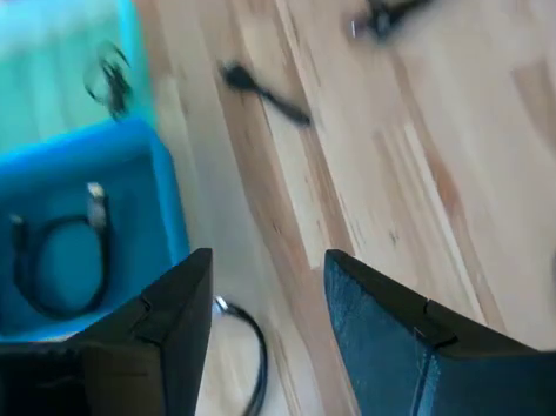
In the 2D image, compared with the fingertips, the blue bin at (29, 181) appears higher.
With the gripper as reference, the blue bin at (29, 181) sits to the left.
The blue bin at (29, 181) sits 44 centimetres from the camera.
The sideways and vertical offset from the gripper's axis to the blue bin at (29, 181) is 25 centimetres to the left and 7 centimetres down.
